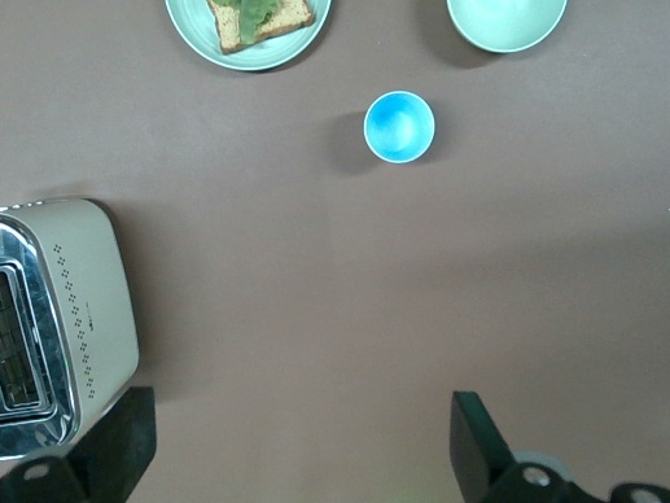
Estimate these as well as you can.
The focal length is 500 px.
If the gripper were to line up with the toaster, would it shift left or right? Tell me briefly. Easy: left.
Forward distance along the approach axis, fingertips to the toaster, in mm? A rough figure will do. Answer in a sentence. It's 312 mm.
